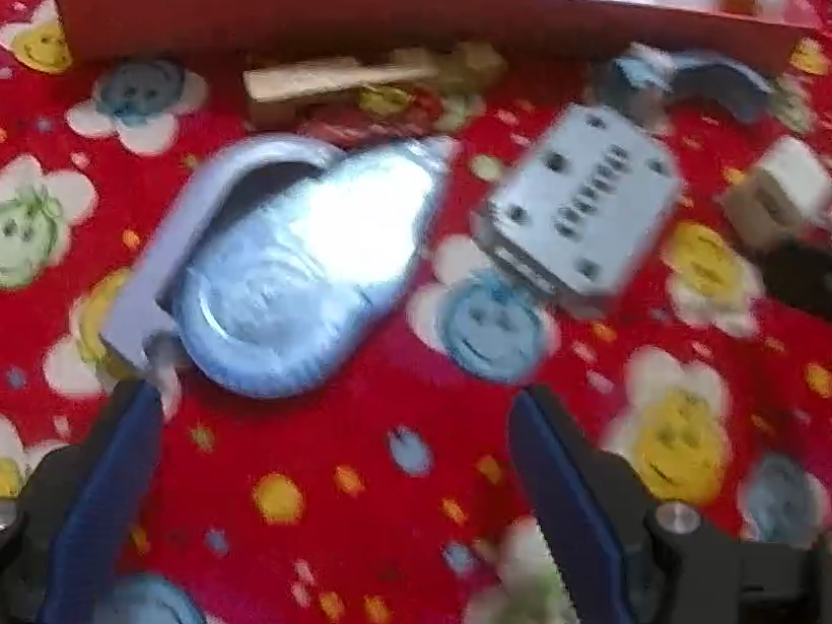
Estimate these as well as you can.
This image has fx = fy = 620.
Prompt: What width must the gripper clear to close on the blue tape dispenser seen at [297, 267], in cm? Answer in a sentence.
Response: The true width of the blue tape dispenser seen at [297, 267] is 3.9 cm.

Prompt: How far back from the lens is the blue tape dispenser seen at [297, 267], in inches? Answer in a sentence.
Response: The range from the camera to the blue tape dispenser seen at [297, 267] is 5.5 in.

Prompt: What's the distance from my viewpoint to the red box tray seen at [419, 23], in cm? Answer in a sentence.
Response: From where the picture was taken, the red box tray seen at [419, 23] is about 17.3 cm away.

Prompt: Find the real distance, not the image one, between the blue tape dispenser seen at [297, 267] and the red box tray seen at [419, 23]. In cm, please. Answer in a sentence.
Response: Measured point to point, the blue tape dispenser seen at [297, 267] and the red box tray seen at [419, 23] are 8.3 cm apart.

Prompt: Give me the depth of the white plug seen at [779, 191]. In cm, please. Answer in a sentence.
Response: Looking through the camera, the white plug seen at [779, 191] is about 14.8 cm away.

